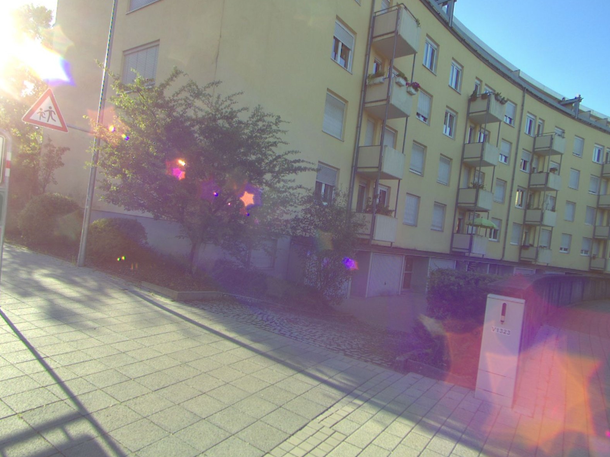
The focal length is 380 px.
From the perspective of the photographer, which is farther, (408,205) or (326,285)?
(408,205)

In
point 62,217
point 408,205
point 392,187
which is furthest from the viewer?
point 408,205

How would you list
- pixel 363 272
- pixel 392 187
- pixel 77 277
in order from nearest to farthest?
pixel 77 277
pixel 363 272
pixel 392 187

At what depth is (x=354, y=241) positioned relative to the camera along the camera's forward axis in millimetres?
11840

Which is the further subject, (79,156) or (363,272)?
(363,272)

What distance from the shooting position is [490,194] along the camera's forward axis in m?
24.9

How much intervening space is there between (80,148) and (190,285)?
1028 cm

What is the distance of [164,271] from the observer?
8.29 m

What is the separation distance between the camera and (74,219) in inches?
417

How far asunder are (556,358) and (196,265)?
260 inches

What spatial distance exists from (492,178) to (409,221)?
402 inches

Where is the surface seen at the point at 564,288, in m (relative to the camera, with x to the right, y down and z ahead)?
(7.96, 1.80, 12.30)

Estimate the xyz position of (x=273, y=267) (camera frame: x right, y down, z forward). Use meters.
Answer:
(-1.15, 1.32, 13.52)

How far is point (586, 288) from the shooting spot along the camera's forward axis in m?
15.7

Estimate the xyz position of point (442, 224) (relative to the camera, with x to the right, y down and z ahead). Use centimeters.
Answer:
(847, -22, 2434)

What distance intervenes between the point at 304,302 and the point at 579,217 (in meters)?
35.2

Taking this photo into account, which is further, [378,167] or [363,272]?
[363,272]

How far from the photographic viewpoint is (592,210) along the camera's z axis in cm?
3699

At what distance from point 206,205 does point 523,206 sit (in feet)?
99.0

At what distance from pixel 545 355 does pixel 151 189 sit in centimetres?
706

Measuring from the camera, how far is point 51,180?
15.7 m

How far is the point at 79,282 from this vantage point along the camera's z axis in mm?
6735

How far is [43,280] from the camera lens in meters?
6.48
